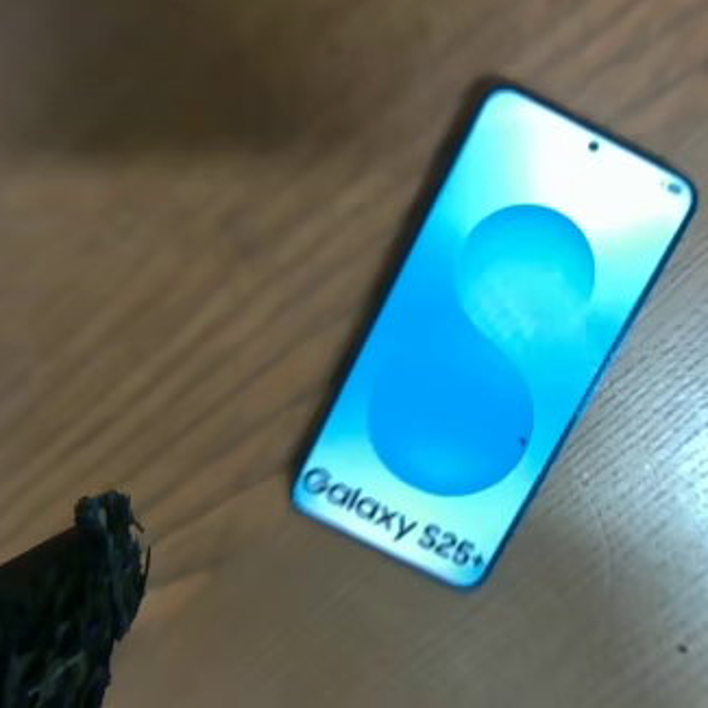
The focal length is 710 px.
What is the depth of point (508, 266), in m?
0.220
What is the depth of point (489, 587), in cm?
24.9
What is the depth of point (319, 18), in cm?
21.6
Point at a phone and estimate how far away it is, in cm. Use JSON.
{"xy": [560, 210], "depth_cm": 21.7}
